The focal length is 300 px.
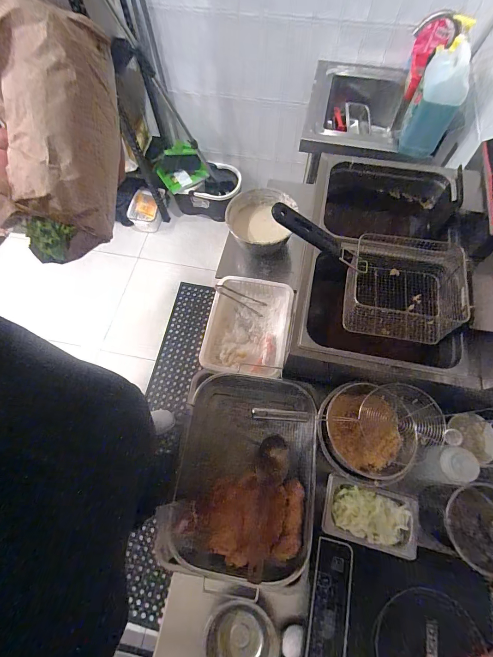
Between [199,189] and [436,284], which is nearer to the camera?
[436,284]

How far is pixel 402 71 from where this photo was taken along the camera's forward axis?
121.3 centimetres

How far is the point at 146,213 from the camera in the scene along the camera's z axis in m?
2.007

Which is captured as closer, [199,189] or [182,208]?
[199,189]

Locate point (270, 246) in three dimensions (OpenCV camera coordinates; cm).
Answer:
(6.5, -22.6, 83.5)

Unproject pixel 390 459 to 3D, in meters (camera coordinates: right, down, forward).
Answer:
(0.289, 0.263, 0.610)

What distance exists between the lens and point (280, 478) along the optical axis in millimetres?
647

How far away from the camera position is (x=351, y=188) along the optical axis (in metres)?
0.847

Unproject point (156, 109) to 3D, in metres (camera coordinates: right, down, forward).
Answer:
(-0.543, -1.326, 1.843)

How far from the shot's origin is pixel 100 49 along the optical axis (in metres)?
0.383

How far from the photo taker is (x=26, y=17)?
350 millimetres

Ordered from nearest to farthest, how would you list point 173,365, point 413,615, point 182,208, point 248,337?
point 413,615
point 248,337
point 173,365
point 182,208

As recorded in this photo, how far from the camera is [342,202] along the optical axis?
0.872 metres

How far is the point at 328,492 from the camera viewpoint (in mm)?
616

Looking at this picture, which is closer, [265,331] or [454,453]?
[454,453]

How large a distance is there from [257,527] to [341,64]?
171.7 centimetres

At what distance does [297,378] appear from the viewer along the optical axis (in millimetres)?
692

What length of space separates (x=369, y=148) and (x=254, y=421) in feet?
3.396

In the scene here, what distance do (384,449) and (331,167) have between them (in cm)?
72.5

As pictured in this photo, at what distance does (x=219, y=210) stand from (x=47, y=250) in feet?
5.836

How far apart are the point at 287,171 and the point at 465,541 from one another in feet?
6.157

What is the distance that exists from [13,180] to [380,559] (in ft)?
2.909

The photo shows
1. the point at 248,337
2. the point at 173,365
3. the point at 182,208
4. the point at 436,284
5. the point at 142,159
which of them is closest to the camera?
the point at 436,284
